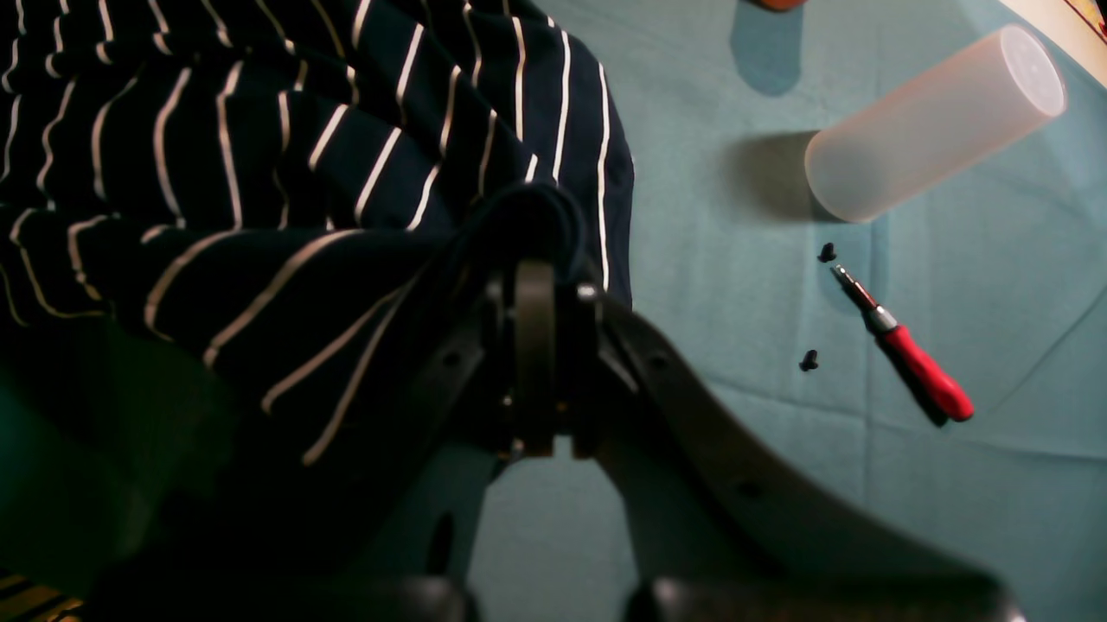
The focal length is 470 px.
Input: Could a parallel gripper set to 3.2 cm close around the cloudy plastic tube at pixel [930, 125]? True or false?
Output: False.
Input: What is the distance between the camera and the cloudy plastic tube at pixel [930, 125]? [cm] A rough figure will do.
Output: 30 cm.
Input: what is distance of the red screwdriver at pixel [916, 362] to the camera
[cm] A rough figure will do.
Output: 36 cm.
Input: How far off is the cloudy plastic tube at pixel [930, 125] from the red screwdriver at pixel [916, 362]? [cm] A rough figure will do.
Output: 17 cm.
